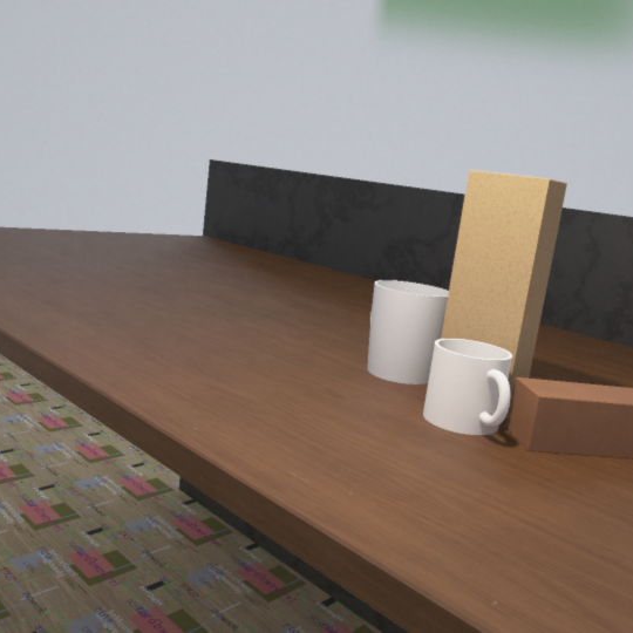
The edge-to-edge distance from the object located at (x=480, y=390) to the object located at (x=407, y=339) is 6.8 cm.
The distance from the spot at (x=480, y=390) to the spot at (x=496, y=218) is 17.9 cm.
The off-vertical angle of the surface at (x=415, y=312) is 2 degrees.
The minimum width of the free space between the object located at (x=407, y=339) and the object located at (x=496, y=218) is 2.0 cm.
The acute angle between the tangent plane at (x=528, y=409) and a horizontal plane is 90 degrees.
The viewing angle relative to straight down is 78 degrees.
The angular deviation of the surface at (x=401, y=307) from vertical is 2 degrees.
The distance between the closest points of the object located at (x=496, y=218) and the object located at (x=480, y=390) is 0.7 cm.
